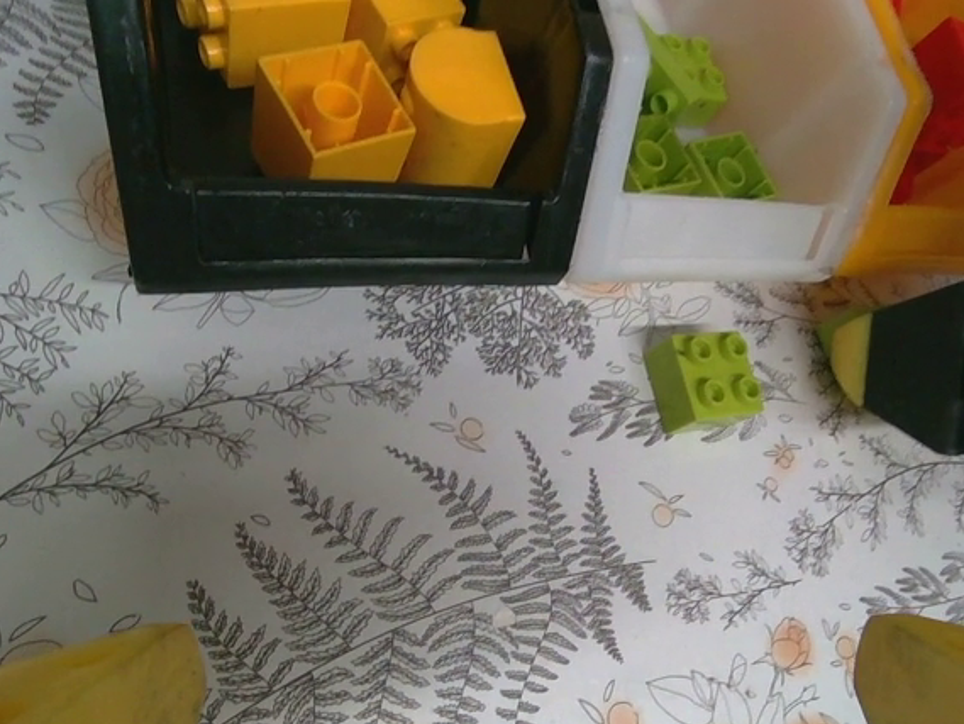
the on-screen vertical direction for getting the light green lego at pixel 703,382 to the white bin at pixel 817,94 is up
the on-screen vertical direction for getting the white bin at pixel 817,94 to the black bin at pixel 210,224 is down
Compared with the white bin at pixel 817,94, the black bin at pixel 210,224 sits to the left in the photo.
The correct sideways move for the gripper to line up with the light green lego at pixel 703,382 is to the right.
